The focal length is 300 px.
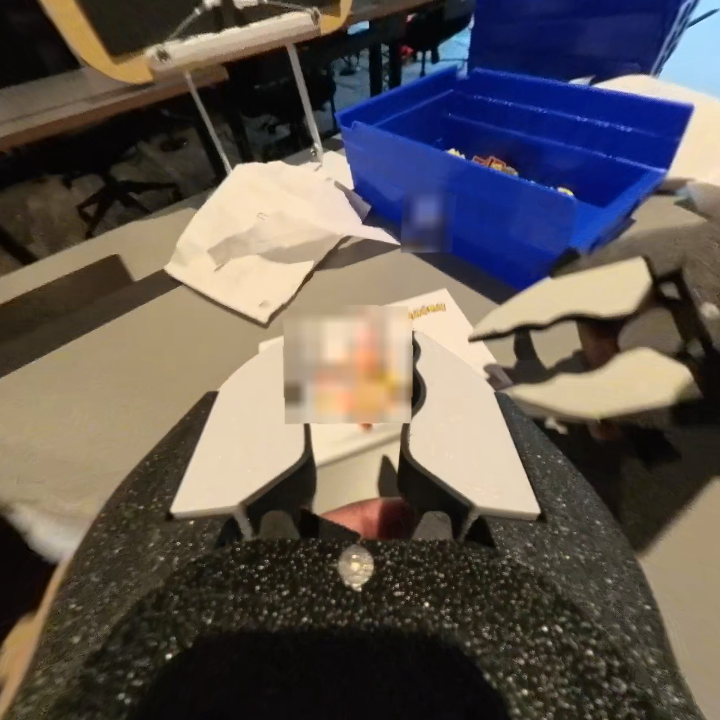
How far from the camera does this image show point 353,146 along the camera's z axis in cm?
35.3

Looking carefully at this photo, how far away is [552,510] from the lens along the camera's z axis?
6.1 cm

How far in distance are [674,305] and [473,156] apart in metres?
0.406

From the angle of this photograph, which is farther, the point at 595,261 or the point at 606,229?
the point at 606,229

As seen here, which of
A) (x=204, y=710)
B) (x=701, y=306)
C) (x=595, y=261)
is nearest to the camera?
(x=204, y=710)

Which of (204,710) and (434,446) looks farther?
(434,446)

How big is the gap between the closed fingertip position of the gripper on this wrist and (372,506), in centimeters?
12.7

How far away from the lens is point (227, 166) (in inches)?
16.86

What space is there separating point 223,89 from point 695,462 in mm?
1967

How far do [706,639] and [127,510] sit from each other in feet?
0.905

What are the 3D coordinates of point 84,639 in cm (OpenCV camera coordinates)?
(-4.0, 4.1, 4.4)

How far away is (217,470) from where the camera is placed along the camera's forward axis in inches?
2.68

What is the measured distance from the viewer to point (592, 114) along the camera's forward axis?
1.090 feet

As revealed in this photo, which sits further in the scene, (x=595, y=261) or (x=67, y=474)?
(x=67, y=474)

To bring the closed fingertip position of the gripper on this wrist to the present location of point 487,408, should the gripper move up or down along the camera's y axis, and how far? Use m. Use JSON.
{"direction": "down", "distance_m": 0.025}

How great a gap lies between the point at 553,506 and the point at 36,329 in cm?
48.1

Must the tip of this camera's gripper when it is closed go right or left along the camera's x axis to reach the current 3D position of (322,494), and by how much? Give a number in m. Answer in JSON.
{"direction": "left", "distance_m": 0.026}

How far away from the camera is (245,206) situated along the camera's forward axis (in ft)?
1.165

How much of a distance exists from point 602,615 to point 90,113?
1673 mm

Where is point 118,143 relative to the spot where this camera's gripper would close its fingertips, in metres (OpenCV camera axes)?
(-1.151, -1.019, 1.297)

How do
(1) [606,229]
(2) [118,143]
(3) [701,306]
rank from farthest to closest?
1. (2) [118,143]
2. (1) [606,229]
3. (3) [701,306]

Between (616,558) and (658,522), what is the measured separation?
0.207 meters

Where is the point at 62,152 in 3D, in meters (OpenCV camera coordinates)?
(-1.267, -0.883, 1.286)

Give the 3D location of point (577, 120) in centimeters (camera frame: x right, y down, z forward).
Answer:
(24.5, -27.0, 34.0)

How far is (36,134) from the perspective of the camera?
1009 millimetres

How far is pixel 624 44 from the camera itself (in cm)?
43.3

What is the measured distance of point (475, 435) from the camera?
0.254 ft
